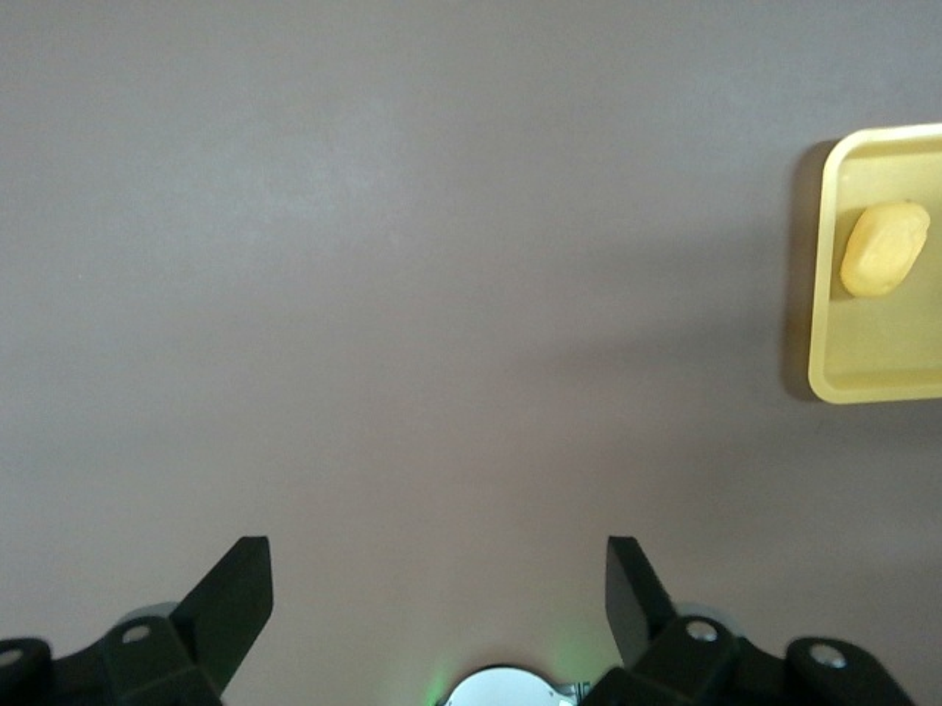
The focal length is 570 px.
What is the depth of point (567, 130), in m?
0.537
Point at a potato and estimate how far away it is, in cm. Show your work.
Location: (888, 239)
Opposite edges: (863, 296), (903, 201)
Size in pixels = √((903 − 863)² + (296 − 201)²) = 103 px
Physical size ≈ 8.8 cm
Depth = focal length × physical size ÷ size in pixels = 570 × 8.8 ÷ 103 = 48.7 cm
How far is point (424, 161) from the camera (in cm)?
54.8
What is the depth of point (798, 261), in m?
0.557
